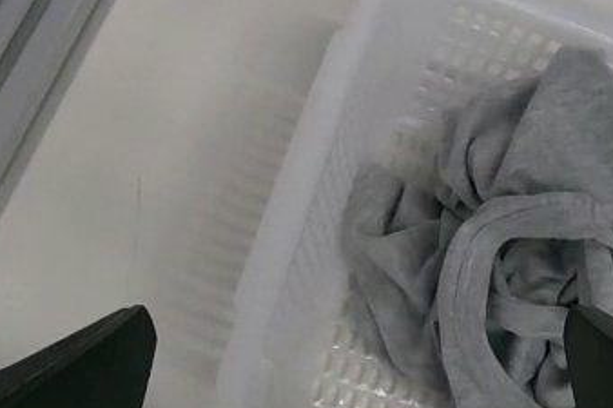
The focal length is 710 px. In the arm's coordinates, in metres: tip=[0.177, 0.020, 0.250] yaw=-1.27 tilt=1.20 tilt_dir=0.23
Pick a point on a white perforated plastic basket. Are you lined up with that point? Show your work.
White perforated plastic basket: pixel (280, 334)
Where the gripper would land, going straight down: (288, 400)
Gap right in the picture ≈ -0.008 m
Gap up in the picture ≈ 0.025 m
Picture right, in the arm's axes = (cos(yaw), sin(yaw)) = (cos(-1.27), sin(-1.27)) = (0.296, -0.955)
Picture up, in the arm's axes = (-sin(yaw), cos(yaw)) = (0.955, 0.296)
Move = gap right × picture right + gap up × picture up = -0.008 × (0.296, -0.955) + 0.025 × (0.955, 0.296) = (0.022, 0.015) m
New position = tip + move = (0.177, 0.020) + (0.022, 0.015) = (0.199, 0.035) m
Distance to move = √(0.022² + 0.015²) = 0.027 m
Lined up (within 0.02 m)? 0.027 ≥ 0.02, so no
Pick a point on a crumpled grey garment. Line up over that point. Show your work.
Crumpled grey garment: pixel (544, 225)
Where the gripper would land, going straight down: (288, 400)
Gap right in the picture ≈ 0.103 m
Gap up in the picture ≈ 0.069 m
Picture right, in the arm's axes = (cos(yaw), sin(yaw)) = (cos(-1.27), sin(-1.27)) = (0.296, -0.955)
Picture up, in the arm's axes = (-sin(yaw), cos(yaw)) = (0.955, 0.296)
Move = gap right × picture right + gap up × picture up = 0.103 × (0.296, -0.955) + 0.069 × (0.955, 0.296) = (0.096, -0.078) m
New position = tip + move = (0.177, 0.020) + (0.096, -0.078) = (0.273, -0.058) m
Distance to move = √(0.096² + (-0.078)²) = 0.124 m
Lined up before moving (within 0.02 m)? 0.124 ≥ 0.02, so no
